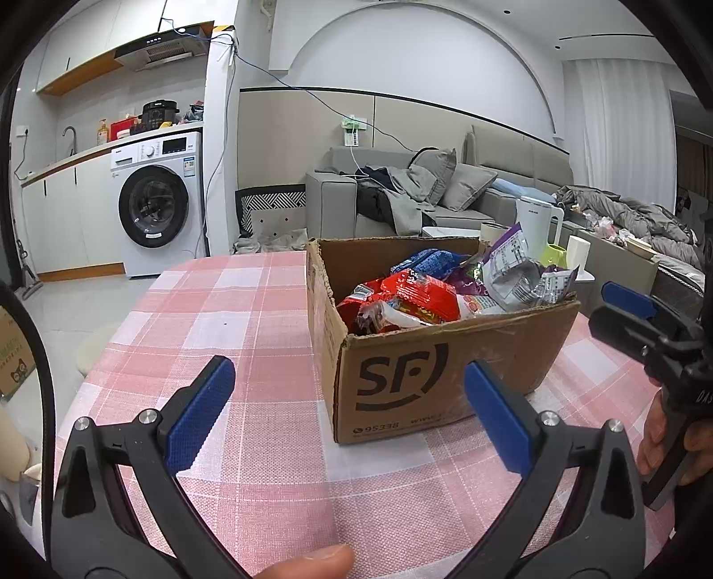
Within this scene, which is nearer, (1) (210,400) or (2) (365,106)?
(1) (210,400)

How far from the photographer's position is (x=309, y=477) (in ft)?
0.62

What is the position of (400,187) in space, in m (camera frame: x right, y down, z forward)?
(0.432, -0.781, 2.215)

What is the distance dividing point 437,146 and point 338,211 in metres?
1.78

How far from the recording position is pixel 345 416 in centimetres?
19.8

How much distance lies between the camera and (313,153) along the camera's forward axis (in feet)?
8.58

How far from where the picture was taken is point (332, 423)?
0.23 metres

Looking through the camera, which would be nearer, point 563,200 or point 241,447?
point 241,447

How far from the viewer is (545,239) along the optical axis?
3.698 ft

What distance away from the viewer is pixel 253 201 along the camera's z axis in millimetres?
2684

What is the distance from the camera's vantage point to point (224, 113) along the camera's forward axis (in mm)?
1537

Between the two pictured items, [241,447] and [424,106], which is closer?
[241,447]

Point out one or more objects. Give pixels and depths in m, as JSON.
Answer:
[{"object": "cardboard box", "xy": [440, 379], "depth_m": 0.199}, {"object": "pink-checked bench", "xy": [250, 338], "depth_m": 0.369}]

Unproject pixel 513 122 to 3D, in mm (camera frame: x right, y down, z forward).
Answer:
(2217, -2122, 2767)

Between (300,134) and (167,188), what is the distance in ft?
4.82

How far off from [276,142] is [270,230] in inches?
37.57

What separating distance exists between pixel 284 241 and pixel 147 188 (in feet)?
4.94

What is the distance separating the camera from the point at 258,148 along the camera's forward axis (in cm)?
248.1
